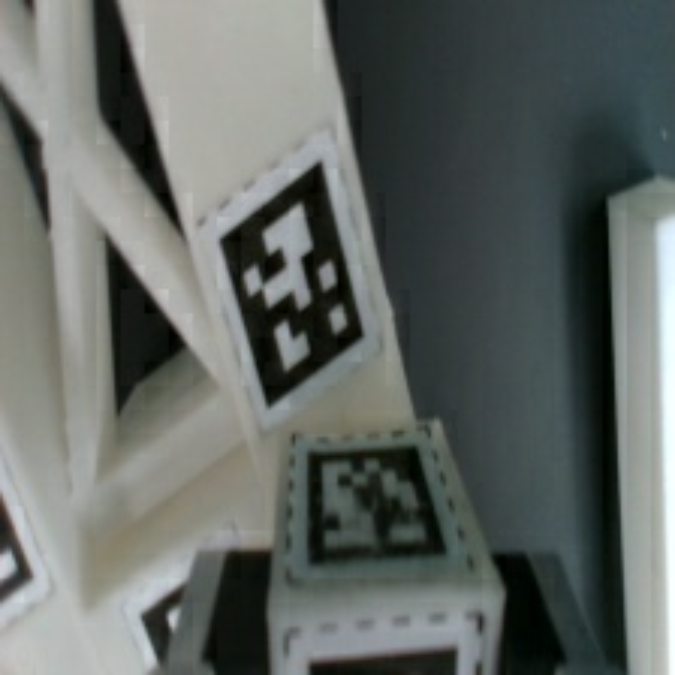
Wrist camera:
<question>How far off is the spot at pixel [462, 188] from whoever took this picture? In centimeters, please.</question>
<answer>The spot at pixel [462, 188] sits about 18.5 centimeters away.</answer>
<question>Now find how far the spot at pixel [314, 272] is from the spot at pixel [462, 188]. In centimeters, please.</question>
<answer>~11.5 centimeters</answer>
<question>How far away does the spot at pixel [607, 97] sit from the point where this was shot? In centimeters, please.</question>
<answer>Its depth is about 18.1 centimeters.</answer>
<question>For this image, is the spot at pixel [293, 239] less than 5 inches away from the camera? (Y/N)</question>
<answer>Y</answer>
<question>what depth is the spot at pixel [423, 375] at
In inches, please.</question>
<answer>Depth: 7.8 inches.</answer>
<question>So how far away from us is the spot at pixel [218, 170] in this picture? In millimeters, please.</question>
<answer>The depth is 82 millimeters.</answer>
